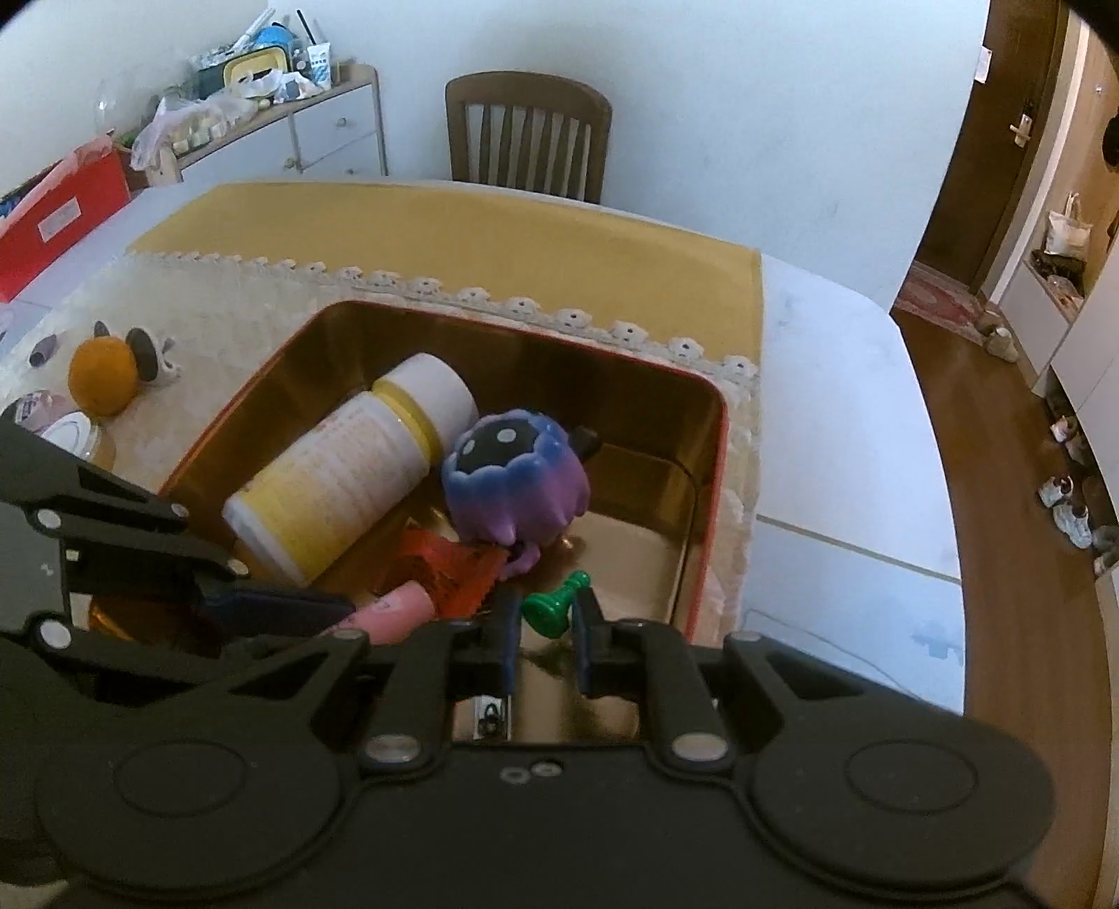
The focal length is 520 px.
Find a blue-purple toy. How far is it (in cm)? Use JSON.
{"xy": [515, 483], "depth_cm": 16.8}
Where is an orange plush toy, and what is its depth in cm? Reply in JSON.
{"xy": [105, 375], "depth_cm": 23.0}
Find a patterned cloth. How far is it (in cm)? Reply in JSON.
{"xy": [210, 336], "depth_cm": 30.3}
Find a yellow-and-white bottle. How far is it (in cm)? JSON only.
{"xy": [350, 483], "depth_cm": 17.5}
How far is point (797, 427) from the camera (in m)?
0.266
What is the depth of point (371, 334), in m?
0.224
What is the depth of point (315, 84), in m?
0.801
